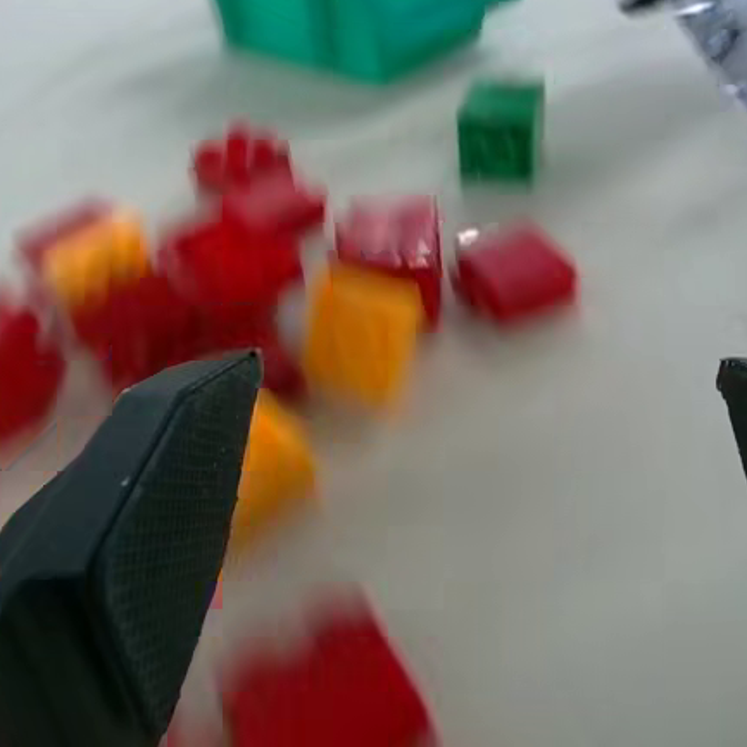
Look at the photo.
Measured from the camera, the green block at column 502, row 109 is twenty-eight centimetres away.
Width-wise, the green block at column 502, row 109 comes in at three centimetres.
